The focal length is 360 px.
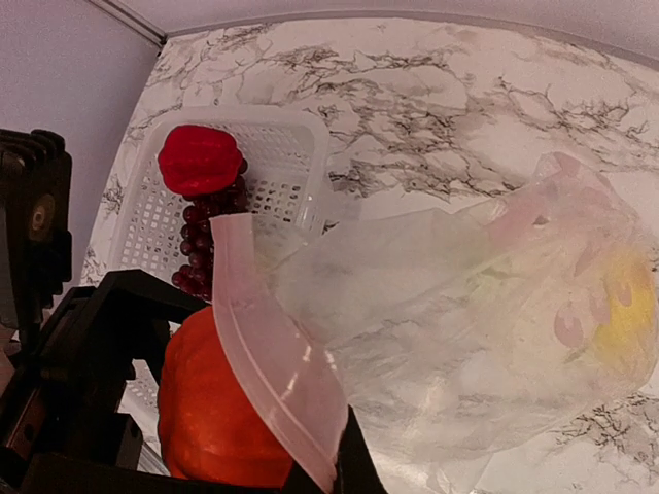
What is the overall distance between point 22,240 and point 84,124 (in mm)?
719

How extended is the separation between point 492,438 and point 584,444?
9.5cm

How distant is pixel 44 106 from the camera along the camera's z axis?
512mm

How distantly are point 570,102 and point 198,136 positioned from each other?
39.2 cm

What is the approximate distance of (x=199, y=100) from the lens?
519 mm

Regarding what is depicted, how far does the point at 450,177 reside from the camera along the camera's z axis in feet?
1.083

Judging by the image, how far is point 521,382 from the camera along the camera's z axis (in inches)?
10.08

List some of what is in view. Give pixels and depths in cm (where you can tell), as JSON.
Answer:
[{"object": "strip", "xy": [273, 361]}, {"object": "fruit", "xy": [211, 412], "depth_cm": 8.4}]

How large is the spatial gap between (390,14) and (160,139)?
0.337 m

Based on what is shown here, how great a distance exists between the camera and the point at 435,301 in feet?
1.001

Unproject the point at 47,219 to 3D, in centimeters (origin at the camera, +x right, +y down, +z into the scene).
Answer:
(-7.8, -0.7, 8.0)

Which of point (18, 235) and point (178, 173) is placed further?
point (178, 173)

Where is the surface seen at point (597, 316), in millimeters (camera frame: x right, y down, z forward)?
(230, 60, 229)

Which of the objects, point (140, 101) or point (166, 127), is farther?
point (140, 101)

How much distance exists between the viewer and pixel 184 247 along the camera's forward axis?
0.395 metres

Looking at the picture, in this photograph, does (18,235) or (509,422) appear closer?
(18,235)

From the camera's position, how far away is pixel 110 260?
391mm

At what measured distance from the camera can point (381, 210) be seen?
357 millimetres
